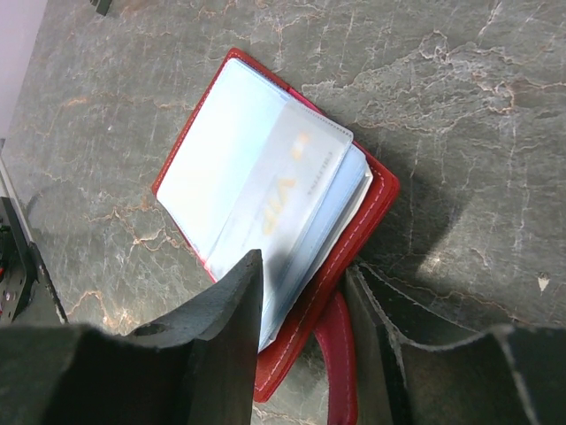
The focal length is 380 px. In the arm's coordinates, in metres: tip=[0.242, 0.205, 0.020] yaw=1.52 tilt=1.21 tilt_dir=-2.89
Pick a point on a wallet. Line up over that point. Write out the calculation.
Wallet: at (317, 313)
Where the gripper would land: (301, 256)
Gap right in the picture ≈ 0.010 m
Gap up in the picture ≈ -0.022 m
Picture right, in the arm's axes = (cos(yaw), sin(yaw)) = (cos(1.52), sin(1.52)) = (0.051, 0.999)
Picture up, in the arm's axes = (-sin(yaw), cos(yaw)) = (-0.999, 0.051)
Move = gap right · picture right + gap up · picture up = 0.010 · (0.051, 0.999) + (-0.022) · (-0.999, 0.051) = (0.022, 0.009) m
New position = tip + move = (0.242, 0.205) + (0.022, 0.009) = (0.264, 0.214) m
Length of the move = √(0.022² + 0.009²) = 0.024 m
Lined up before the move (within 0.02 m)? 0.024 ≥ 0.02, so no
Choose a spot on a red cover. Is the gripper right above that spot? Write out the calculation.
Red cover: at (278, 358)
Where the gripper would land: (301, 256)
Gap right in the picture ≈ -0.006 m
Gap up in the picture ≈ -0.037 m
Picture right, in the arm's axes = (cos(yaw), sin(yaw)) = (cos(1.52), sin(1.52)) = (0.051, 0.999)
Picture up, in the arm's axes = (-sin(yaw), cos(yaw)) = (-0.999, 0.051)
Move = gap right · picture right + gap up · picture up = -0.006 · (0.051, 0.999) + (-0.037) · (-0.999, 0.051) = (0.037, -0.008) m
New position = tip + move = (0.242, 0.205) + (0.037, -0.008) = (0.279, 0.197) m
Length of the move = √(0.037² + (-0.008)²) = 0.038 m
Lined up (within 0.02 m)? 0.038 ≥ 0.02, so no
